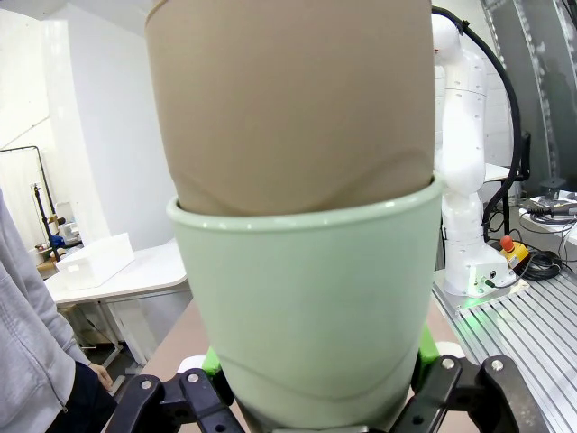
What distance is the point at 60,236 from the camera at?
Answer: 2332 millimetres, roughly.
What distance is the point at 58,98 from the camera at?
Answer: 1632 millimetres, roughly.
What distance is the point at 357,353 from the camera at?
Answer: 76 millimetres, roughly.
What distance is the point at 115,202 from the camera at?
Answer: 1988 millimetres, roughly.
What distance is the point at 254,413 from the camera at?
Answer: 93 millimetres, roughly.
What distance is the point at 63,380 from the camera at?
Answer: 461 millimetres, roughly.
